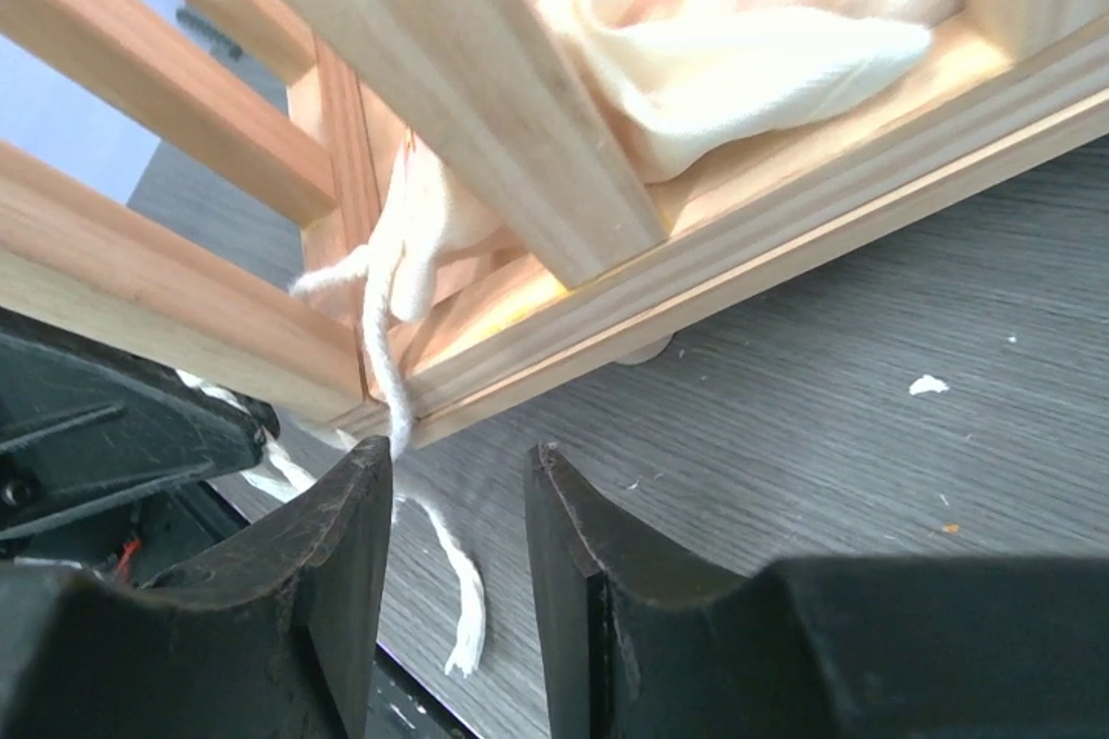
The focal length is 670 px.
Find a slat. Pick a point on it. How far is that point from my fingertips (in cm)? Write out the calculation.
Where the fingertips would meet: at (455, 458), depth: about 14.9 cm
Slat: at (456, 57), depth: about 9.3 cm
Forward = object depth - fingertip depth = 9.3 - 14.9 = -5.6 cm
Right of the fingertips: about 0.1 cm
Down from the fingertips: about -6.3 cm
Distance = sqrt(forward^2 + right^2 + down^2) = sqrt((-5.6)^2 + 0.1^2 + (-6.3)^2) = 8.4 cm
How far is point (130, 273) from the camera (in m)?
0.120
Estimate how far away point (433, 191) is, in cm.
13.6
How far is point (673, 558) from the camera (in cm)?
8.3
